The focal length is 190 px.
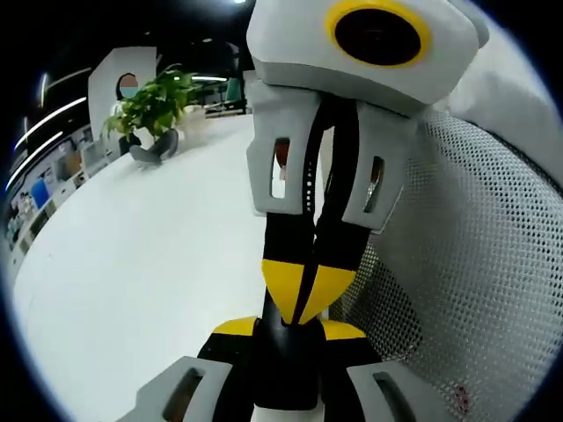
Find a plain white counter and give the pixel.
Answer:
(132, 264)

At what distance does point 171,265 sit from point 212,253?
1.96 inches

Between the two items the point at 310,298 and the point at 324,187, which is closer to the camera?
the point at 310,298

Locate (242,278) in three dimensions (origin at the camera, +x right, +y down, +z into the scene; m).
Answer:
(-0.043, 0.048, 0.158)

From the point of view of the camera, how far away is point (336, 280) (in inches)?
4.17

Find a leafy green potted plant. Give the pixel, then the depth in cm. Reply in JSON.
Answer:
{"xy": [154, 105], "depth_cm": 35.9}

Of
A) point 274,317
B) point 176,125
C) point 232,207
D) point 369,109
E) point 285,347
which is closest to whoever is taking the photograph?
point 369,109

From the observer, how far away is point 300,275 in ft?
0.341

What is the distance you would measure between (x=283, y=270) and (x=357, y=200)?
0.056 metres

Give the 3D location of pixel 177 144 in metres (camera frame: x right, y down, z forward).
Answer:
(-0.350, -0.248, 0.457)

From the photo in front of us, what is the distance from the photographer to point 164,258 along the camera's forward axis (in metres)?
0.172

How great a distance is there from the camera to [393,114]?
7.1 centimetres

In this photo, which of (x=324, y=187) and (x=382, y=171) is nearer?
(x=382, y=171)

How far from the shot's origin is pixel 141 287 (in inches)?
5.43

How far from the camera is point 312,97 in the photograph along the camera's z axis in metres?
0.072

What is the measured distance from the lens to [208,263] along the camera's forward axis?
17.0 centimetres

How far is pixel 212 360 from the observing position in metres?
0.056

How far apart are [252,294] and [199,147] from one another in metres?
0.550

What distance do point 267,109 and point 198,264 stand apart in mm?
156
